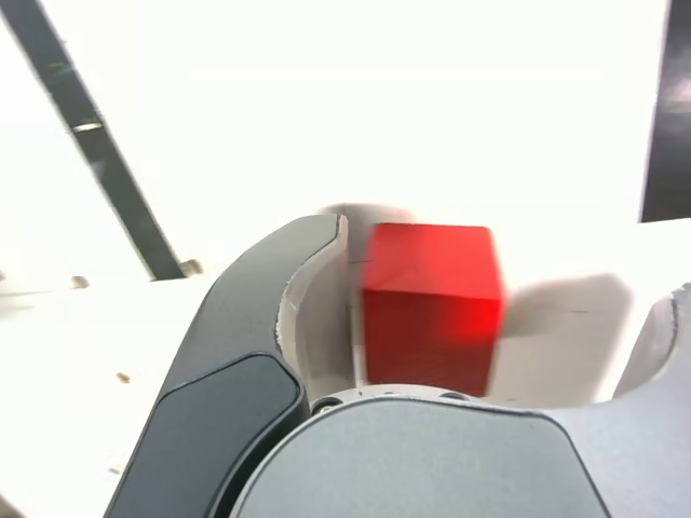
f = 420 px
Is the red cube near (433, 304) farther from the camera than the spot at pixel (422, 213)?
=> Nope.
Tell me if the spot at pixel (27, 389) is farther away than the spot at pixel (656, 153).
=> Yep.
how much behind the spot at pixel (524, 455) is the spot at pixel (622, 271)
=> Something like 3.6 in.
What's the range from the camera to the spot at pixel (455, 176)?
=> The camera is 5.4 in from the spot at pixel (455, 176).
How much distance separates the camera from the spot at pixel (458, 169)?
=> Close to 5.4 in.
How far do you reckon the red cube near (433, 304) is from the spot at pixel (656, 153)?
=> Best guess: 3.1 in.
